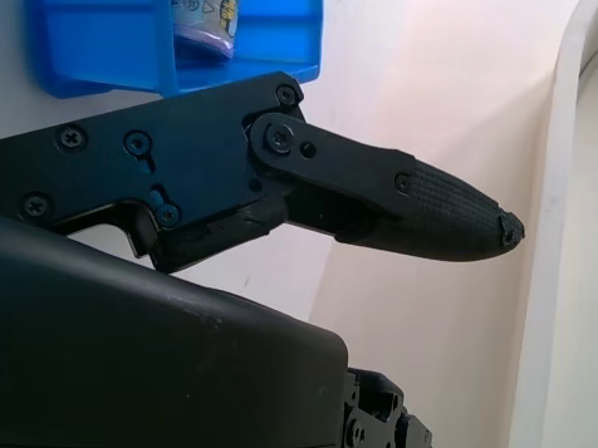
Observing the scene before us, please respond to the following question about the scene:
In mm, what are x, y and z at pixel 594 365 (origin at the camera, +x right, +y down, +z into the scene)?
(297, 143, 487)

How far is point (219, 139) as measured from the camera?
0.274 ft

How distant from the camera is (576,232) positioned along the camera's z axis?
527 mm

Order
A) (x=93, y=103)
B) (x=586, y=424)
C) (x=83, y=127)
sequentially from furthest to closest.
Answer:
1. (x=586, y=424)
2. (x=93, y=103)
3. (x=83, y=127)

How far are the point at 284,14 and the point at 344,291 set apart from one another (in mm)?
327

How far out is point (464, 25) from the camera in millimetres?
617

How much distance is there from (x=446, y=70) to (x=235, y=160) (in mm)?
584

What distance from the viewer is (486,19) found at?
61.0cm

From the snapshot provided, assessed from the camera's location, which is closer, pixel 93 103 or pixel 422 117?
pixel 93 103

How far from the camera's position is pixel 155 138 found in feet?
0.261

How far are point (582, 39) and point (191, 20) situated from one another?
0.426m

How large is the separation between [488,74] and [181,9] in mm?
497

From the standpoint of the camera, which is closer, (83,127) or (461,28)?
(83,127)

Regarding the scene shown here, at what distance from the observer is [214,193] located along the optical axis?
3.22 inches

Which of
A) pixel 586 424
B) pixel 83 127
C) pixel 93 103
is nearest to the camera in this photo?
pixel 83 127

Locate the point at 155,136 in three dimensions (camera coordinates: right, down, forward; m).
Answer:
(-0.023, -0.014, 0.080)

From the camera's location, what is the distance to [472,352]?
0.494 meters

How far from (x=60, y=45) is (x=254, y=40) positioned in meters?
0.138

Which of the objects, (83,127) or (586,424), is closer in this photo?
(83,127)

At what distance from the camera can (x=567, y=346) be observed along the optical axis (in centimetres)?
49.9

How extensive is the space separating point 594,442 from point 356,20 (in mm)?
480

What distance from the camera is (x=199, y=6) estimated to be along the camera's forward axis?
18.6 cm

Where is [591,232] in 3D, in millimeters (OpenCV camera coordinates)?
(317, 10, 523)
